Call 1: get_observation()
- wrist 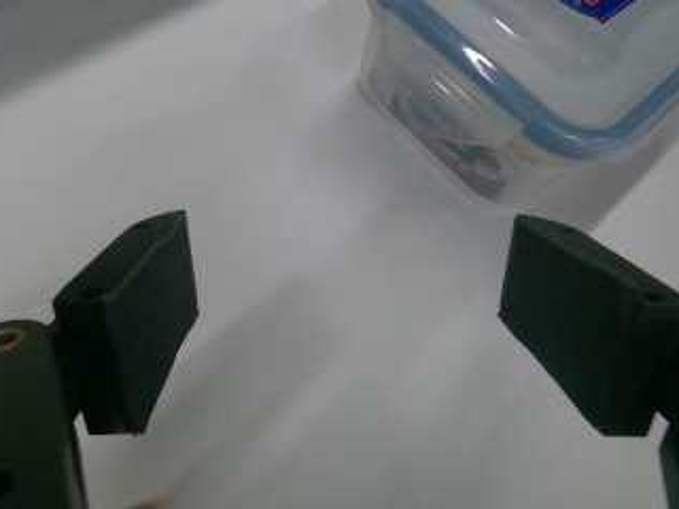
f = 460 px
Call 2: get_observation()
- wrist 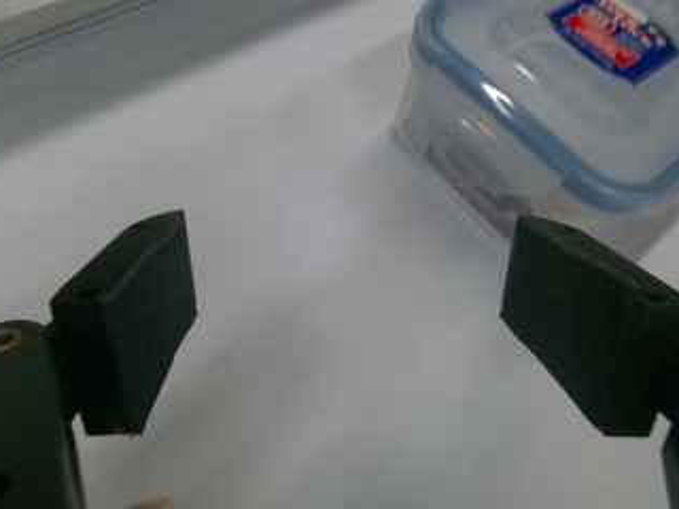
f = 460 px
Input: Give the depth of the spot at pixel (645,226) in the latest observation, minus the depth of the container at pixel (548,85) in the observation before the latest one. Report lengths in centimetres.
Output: 6.6 centimeters
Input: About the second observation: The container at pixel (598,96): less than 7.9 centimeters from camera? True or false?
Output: false
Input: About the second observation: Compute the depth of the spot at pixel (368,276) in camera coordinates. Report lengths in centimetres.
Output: 15.7 centimeters
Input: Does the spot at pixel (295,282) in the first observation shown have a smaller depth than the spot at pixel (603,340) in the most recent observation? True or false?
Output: false
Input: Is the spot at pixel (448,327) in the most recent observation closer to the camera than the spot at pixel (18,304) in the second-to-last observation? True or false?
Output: false
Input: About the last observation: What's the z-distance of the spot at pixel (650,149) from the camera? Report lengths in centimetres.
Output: 13.2 centimeters
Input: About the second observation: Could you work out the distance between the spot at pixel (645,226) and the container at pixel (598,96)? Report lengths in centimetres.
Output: 7.7 centimeters
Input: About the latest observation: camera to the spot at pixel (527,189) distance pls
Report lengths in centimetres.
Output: 13.9 centimeters
